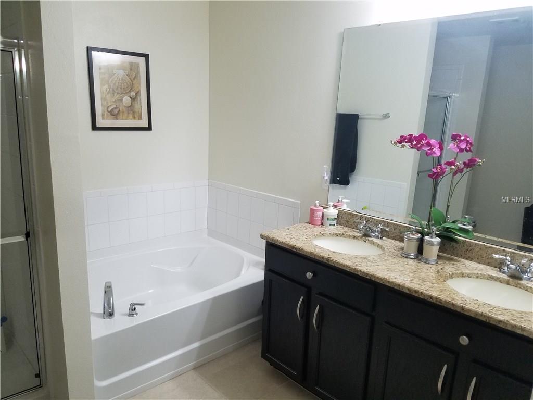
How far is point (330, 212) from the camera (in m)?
2.526
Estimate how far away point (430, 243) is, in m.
1.941
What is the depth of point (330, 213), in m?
2.526
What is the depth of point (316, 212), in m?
2.547
